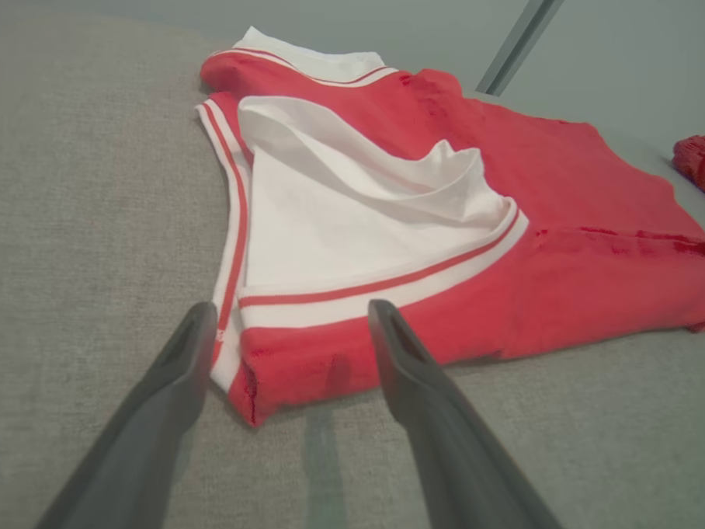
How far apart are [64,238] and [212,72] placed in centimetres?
14.1

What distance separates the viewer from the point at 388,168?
0.193 m

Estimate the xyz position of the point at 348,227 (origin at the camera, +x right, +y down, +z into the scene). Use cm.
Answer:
(-0.2, -1.6, 17.4)

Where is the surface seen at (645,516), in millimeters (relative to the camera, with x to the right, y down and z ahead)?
(123, 106, 164)

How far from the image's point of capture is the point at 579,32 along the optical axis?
2.500 feet

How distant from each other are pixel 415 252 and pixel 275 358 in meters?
0.087

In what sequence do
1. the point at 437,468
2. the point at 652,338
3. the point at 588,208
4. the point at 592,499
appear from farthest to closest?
the point at 588,208 → the point at 652,338 → the point at 592,499 → the point at 437,468

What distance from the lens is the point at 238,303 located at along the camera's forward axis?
5.18 inches

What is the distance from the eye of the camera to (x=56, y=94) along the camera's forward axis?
183mm

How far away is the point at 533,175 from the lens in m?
0.290

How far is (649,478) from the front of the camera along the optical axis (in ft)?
0.574

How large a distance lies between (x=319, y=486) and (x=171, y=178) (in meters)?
0.144

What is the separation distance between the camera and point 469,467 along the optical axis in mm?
62

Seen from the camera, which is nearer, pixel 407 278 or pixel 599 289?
pixel 407 278

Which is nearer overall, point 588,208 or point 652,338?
point 652,338

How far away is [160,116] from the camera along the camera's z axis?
0.652ft

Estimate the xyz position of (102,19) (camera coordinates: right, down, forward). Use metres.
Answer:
(-0.186, -0.185, 0.265)

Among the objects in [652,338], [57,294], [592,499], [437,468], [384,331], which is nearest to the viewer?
[437,468]

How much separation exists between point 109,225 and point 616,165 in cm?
42.5

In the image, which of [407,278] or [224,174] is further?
[224,174]

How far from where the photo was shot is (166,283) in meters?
0.135

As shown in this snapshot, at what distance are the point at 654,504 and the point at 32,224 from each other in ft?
0.922

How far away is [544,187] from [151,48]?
0.291 meters
